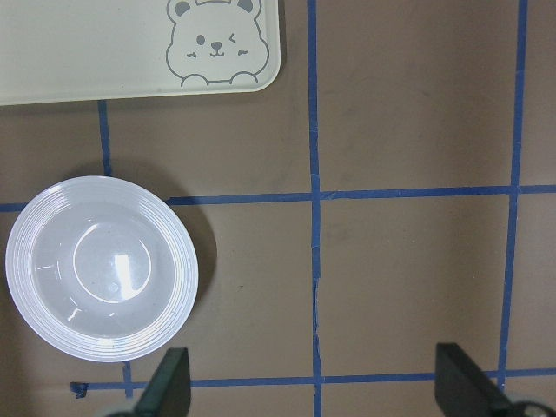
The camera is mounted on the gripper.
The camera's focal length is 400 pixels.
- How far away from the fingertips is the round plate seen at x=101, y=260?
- Roughly 40.3 cm.
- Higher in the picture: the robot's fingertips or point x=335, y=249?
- Point x=335, y=249.
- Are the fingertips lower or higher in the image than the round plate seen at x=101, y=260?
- Lower.
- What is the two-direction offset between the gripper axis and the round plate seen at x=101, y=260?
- Left: 23.1 cm; down: 3.5 cm.
